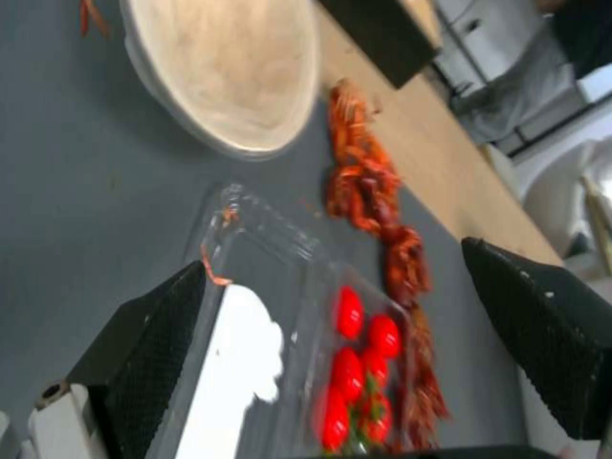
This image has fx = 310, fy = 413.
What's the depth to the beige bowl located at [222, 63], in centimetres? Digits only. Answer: 27.5
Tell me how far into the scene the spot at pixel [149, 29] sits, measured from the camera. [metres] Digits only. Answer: 0.194
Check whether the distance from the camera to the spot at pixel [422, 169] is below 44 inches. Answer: yes
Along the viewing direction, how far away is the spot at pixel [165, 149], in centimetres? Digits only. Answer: 24.3
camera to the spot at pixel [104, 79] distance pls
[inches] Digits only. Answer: 9.1
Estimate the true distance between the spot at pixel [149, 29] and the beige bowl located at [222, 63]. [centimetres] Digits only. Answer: 8.6
